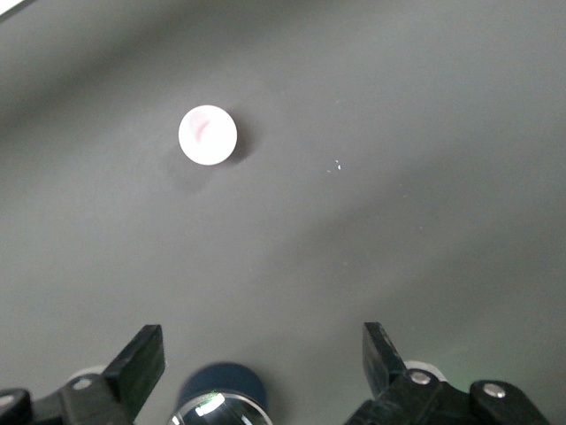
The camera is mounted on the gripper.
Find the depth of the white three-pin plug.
white three-pin plug not visible
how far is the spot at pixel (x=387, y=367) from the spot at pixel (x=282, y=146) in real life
18.5 inches
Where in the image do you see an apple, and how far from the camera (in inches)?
no apple in this image
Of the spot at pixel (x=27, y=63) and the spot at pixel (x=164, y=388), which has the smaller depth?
the spot at pixel (x=27, y=63)
